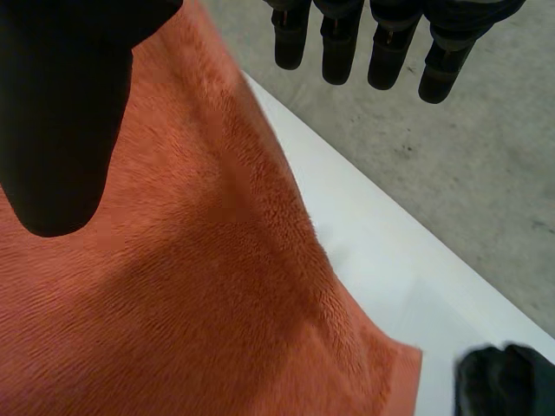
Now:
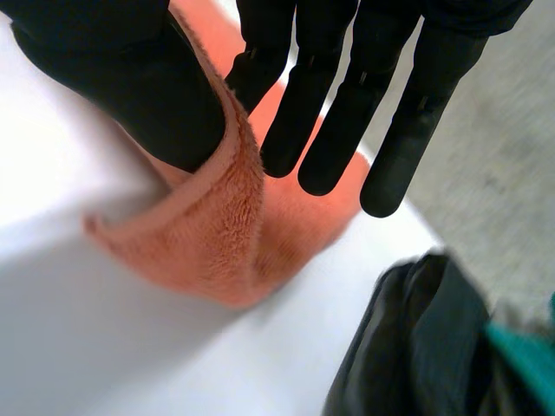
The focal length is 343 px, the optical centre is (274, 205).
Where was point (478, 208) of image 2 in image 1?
[531, 252]
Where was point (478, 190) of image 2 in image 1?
[527, 234]
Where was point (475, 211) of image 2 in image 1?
[529, 255]
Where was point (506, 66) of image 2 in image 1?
[528, 113]
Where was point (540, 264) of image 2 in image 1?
out of view
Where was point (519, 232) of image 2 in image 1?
out of view
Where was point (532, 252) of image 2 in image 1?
out of view
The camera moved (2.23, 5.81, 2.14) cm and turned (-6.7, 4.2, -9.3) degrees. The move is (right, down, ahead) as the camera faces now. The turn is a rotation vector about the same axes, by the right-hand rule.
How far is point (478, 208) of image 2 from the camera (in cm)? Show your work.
Same point in image 1: (531, 252)
Lens distortion: small
With the camera's turn undone = (531, 252) rotated by (6.7, -4.2, 9.3) degrees = (483, 247)
Parallax in y = 247 - 208 = 39 px
Pixels from centre = 247 - 205 = 42 px
Depth = (focal length * move down - pixels from centre * move ahead) / parallax = (343 * 5.81 - 42 * 2.14) / 39 = (1992.83 - 89.88) / 39 = 1902.95 / 39 = 48.8 cm
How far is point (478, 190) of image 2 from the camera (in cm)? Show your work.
Same point in image 1: (527, 234)
Lens distortion: small
With the camera's turn undone = (527, 234) rotated by (6.7, -4.2, 9.3) degrees = (484, 230)
Parallax in y = 230 - 190 = 40 px
Pixels from centre = 230 - 205 = 25 px
Depth = (focal length * move down - pixels from centre * move ahead) / parallax = (343 * 5.81 - 25 * 2.14) / 40 = (1992.83 - 53.5) / 40 = 1939.33 / 40 = 48.5 cm
